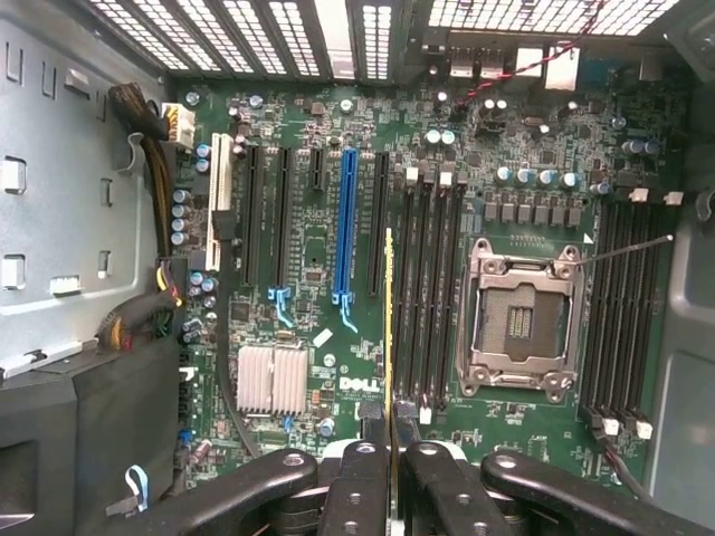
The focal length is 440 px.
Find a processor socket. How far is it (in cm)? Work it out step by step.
Location: (520, 302)
Edges: (514, 387), (524, 258)
Size in the image = √((524 - 514)² + (387 - 258)²) = 129 px
Physical size ≈ 8.4 cm
Depth = focal length · physical size / size in the image = 440 · 8.4 / 129 = 28.7 cm
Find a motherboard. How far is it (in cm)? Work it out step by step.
Location: (525, 346)
Edges: (190, 273), (667, 273)
Size in the image = 667 - 190 = 477 px
Physical size ≈ 31.0 cm
Depth = focal length · physical size / size in the image = 440 · 31.0 / 477 = 28.6 cm
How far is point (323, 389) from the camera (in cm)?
29.5
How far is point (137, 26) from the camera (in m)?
0.22
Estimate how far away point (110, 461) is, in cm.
20.4
